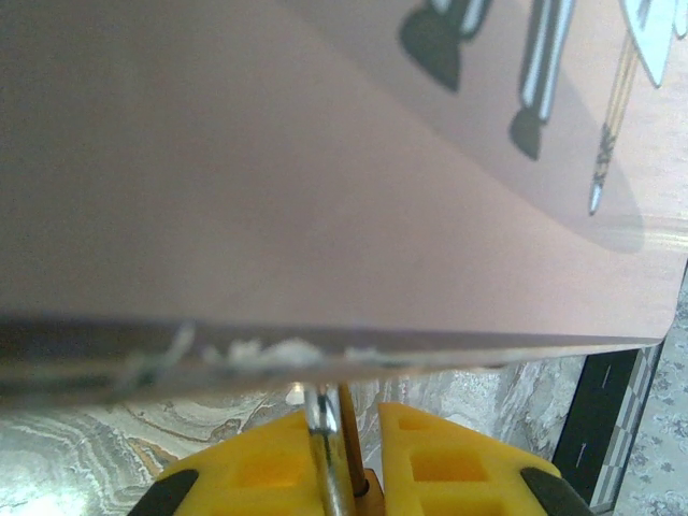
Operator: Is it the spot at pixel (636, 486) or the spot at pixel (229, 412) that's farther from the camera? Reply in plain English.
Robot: The spot at pixel (636, 486) is further away.
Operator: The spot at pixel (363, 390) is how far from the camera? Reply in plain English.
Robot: The depth is 17.2 cm.
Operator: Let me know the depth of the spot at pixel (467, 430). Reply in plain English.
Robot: That's 7.1 cm.
